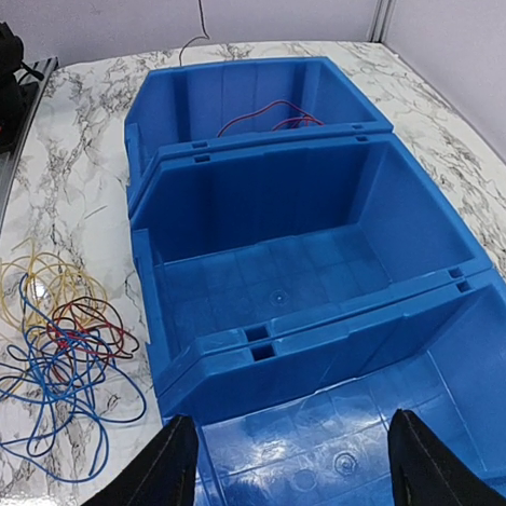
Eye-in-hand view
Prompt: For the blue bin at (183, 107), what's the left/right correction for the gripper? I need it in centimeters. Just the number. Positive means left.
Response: 11.7

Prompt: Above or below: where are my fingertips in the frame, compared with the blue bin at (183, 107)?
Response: below

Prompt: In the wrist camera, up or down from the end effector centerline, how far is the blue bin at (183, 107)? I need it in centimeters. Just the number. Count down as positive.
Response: -5.8

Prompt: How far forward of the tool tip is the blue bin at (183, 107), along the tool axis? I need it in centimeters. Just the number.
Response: 34.6

